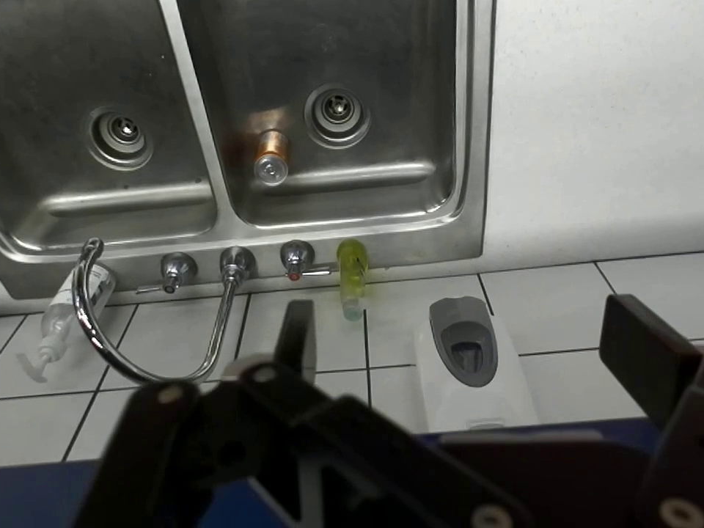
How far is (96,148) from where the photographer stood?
3.062ft

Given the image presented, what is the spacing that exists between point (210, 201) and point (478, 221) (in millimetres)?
469

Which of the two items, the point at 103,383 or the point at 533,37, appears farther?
the point at 103,383

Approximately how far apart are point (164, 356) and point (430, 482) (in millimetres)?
842

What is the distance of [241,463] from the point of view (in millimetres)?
117

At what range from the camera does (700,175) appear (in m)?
0.827

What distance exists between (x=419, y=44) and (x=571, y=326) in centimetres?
48.6

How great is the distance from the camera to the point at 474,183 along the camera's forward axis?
2.700 feet

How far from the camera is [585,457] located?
0.304ft

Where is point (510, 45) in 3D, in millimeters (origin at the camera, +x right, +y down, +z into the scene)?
(211, -293, 717)

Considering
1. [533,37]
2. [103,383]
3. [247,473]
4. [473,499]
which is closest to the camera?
[473,499]

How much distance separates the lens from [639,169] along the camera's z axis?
82.2 centimetres

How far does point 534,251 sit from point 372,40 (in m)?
0.432

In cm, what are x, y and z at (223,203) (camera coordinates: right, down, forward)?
(-20.7, -9.8, 86.8)

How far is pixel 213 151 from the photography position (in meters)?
0.807

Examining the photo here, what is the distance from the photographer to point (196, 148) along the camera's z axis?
93.0cm

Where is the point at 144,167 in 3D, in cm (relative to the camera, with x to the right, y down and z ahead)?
(-36.7, -17.0, 95.3)

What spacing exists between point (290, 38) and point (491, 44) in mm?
302

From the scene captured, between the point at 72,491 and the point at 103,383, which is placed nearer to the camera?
the point at 72,491

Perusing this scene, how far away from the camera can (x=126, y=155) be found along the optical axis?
940mm

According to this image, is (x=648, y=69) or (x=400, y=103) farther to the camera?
(x=400, y=103)

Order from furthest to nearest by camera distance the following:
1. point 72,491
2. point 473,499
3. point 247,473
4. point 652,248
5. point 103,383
point 652,248
point 103,383
point 72,491
point 247,473
point 473,499

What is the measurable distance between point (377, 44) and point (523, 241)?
15.55 inches
